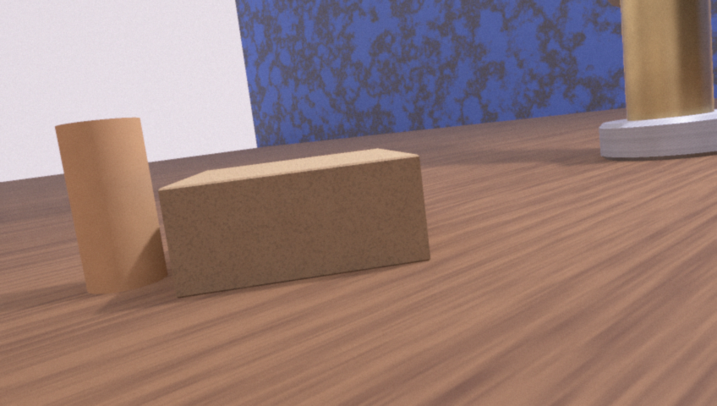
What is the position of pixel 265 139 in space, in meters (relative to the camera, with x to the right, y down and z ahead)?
(-0.881, -0.594, 5.115)

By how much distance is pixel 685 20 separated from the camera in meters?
0.469

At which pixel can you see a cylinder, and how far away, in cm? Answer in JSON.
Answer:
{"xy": [112, 204], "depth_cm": 24.3}

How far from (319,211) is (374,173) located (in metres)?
0.028

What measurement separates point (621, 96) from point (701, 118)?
92.18 inches

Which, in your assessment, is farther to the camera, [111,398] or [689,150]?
[689,150]

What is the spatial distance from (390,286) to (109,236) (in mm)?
131

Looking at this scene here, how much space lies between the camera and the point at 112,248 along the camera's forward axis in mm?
245

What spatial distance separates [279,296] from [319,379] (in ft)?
0.256

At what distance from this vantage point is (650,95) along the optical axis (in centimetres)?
49.1

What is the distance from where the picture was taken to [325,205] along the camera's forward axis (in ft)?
0.741

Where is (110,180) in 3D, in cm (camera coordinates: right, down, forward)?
(-11.1, -1.0, 24.2)

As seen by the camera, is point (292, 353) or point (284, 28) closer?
point (292, 353)

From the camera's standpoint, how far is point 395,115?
146.78 inches

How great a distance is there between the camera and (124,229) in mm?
246

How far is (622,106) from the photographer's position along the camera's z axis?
8.390 ft

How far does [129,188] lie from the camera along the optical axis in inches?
9.74

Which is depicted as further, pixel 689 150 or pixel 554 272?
pixel 689 150
